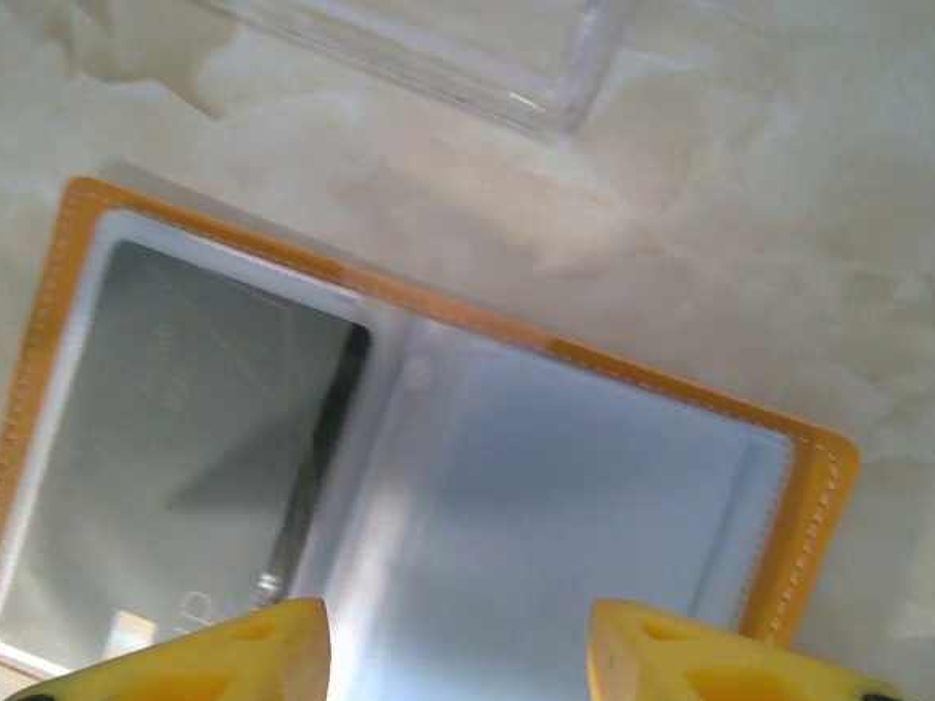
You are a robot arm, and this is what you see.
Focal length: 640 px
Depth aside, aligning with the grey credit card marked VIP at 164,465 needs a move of 5.6 centimeters left and 0.7 centimeters up.
